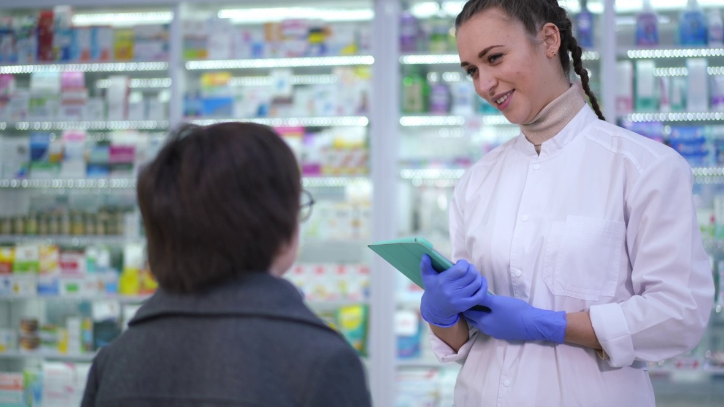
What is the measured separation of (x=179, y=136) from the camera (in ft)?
3.53

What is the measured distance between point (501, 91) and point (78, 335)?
3930mm

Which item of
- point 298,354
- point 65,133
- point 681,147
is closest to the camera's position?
point 298,354

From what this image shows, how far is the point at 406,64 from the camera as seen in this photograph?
4.61 meters

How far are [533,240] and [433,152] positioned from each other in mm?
2947

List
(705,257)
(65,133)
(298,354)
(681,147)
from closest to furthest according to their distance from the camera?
1. (298,354)
2. (705,257)
3. (681,147)
4. (65,133)

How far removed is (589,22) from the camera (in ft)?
13.9

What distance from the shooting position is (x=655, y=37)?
4226 mm

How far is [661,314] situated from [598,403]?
0.25m

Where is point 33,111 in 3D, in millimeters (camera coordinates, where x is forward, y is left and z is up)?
(4826, 2254, 631)

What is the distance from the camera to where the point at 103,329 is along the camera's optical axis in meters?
4.72

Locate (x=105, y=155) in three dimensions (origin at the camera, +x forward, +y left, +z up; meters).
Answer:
(4.76, 1.74, 0.32)

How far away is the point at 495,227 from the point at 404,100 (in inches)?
111

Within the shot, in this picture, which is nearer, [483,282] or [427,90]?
[483,282]

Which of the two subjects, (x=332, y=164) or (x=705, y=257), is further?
(x=332, y=164)

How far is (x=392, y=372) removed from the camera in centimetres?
436

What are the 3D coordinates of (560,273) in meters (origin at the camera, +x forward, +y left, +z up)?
(1.61, -0.46, -0.16)

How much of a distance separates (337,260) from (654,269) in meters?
3.24

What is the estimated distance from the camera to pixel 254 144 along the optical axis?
1.03 m

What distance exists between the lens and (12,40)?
483cm

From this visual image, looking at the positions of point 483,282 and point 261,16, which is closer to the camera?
point 483,282

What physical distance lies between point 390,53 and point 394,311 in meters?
1.62

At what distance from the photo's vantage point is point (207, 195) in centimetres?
100
